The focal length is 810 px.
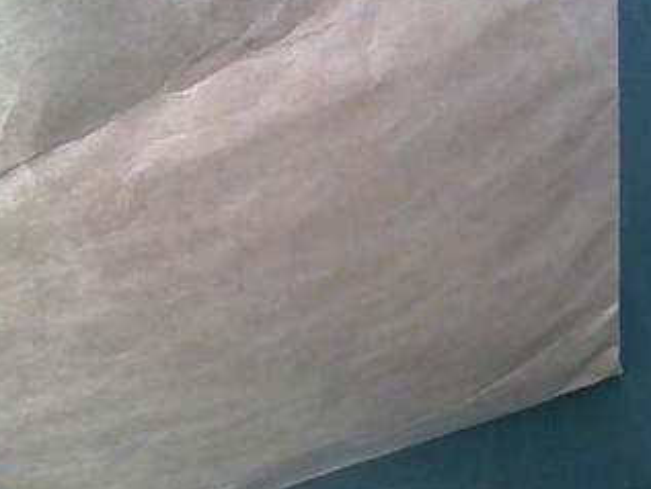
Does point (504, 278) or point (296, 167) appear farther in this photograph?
point (504, 278)

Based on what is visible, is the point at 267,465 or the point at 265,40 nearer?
the point at 265,40

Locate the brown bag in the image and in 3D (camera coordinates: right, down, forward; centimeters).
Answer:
(198, 155), at (-2.8, -1.9, 17.5)

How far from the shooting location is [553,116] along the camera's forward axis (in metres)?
0.221

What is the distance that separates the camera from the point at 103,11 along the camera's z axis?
14.2 cm

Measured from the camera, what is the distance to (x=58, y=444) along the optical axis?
26.3 centimetres

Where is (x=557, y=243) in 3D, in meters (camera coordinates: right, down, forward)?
(0.074, 0.000, 0.265)

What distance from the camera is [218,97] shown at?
0.167 meters

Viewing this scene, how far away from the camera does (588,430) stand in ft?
1.165

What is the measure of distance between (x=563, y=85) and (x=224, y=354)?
0.393ft

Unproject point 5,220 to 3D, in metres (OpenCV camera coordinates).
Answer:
(-0.069, -0.005, 0.169)

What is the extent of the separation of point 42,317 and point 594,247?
0.600ft

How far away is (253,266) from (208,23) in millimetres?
73

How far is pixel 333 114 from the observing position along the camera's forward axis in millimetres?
184

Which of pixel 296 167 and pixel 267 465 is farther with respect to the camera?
pixel 267 465

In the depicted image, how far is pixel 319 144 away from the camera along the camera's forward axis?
0.188 meters

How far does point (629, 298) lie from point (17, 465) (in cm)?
28.1

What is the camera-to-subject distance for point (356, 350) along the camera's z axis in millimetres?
262
